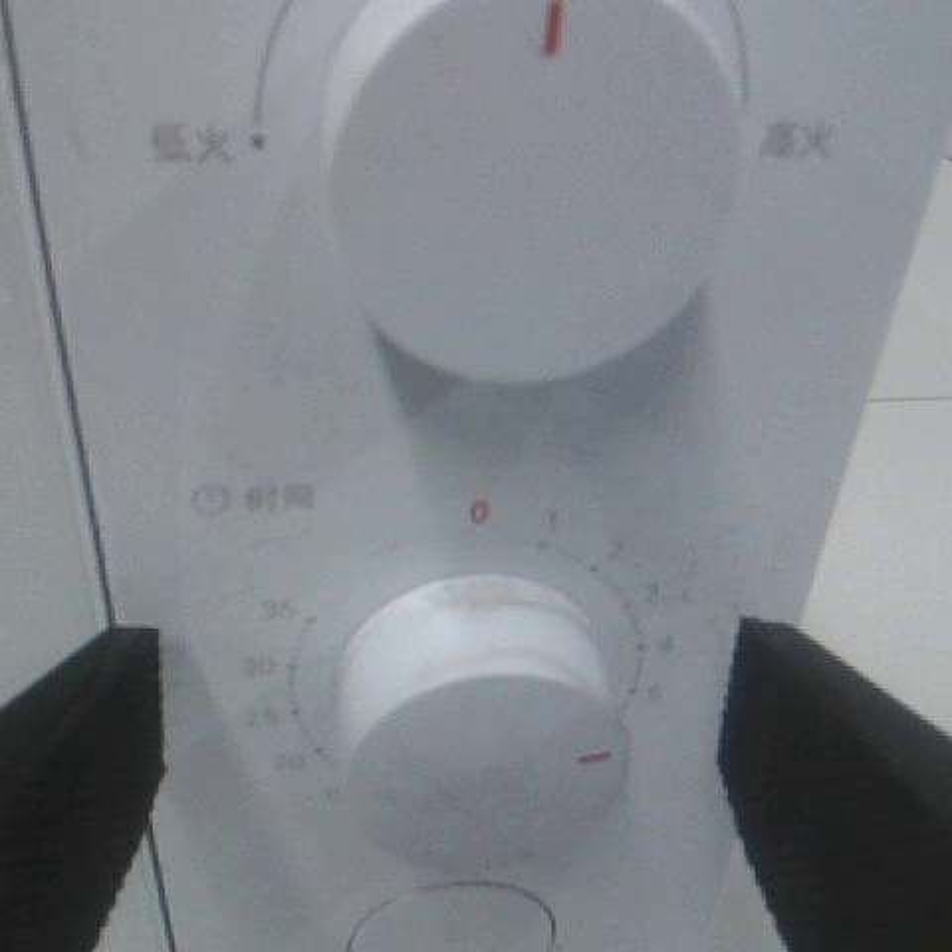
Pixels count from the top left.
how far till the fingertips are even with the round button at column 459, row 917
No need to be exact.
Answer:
0.03 m
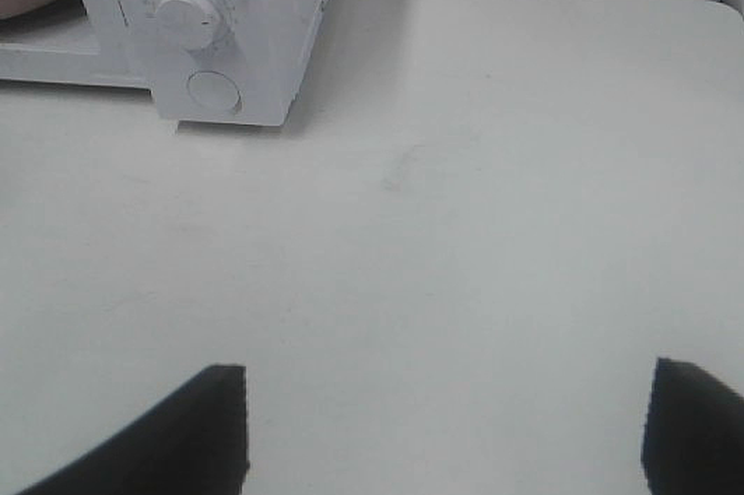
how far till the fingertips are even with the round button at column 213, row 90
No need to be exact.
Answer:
0.40 m
